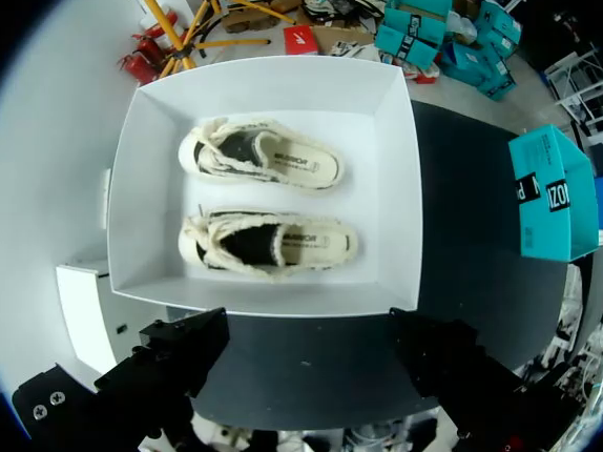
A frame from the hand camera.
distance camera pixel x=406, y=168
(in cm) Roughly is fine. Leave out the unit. 23
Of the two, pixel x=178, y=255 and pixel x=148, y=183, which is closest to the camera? pixel x=148, y=183
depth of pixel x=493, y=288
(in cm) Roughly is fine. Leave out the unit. 33
